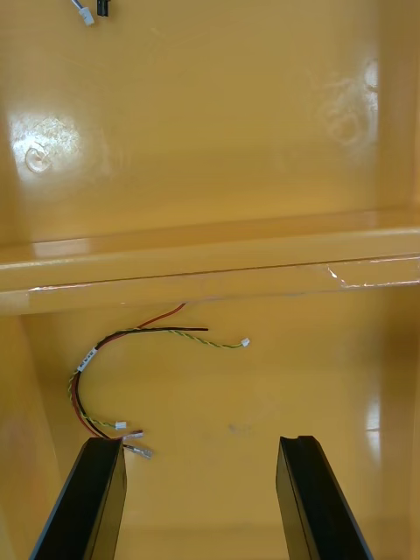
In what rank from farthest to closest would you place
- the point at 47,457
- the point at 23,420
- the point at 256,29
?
the point at 47,457, the point at 23,420, the point at 256,29

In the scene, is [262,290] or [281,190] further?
[281,190]

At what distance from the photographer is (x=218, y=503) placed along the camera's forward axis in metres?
0.299

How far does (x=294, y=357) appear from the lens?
26.5 cm

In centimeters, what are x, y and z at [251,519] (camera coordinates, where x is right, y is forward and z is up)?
(4.3, 30.2, -21.2)

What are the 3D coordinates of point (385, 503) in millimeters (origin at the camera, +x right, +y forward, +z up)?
(157, 293, -193)

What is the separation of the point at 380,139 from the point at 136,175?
165mm

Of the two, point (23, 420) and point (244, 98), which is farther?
point (23, 420)

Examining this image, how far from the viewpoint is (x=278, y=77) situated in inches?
8.68

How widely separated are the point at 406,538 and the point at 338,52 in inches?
15.41

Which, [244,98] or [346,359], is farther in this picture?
[346,359]

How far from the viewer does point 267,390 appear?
27.2cm

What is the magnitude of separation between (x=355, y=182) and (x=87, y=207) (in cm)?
18.7

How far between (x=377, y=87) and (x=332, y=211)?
8.2 cm

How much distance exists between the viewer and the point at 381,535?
301mm

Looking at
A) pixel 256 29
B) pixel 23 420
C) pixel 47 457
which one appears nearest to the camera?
pixel 256 29

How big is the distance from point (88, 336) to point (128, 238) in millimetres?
87

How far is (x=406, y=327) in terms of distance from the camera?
0.840 feet

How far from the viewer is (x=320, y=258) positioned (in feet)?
0.604

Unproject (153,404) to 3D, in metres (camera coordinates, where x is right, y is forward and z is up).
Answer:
(-0.040, 0.279, -0.101)

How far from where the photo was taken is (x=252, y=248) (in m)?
0.183

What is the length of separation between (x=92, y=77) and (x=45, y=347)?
0.652 feet

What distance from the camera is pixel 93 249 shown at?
8.02 inches
